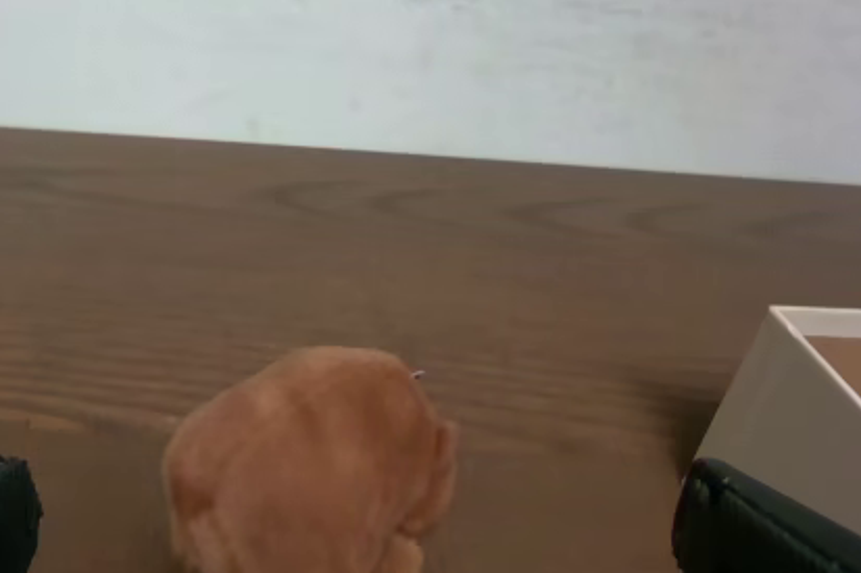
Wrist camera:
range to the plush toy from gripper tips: 12.3 cm
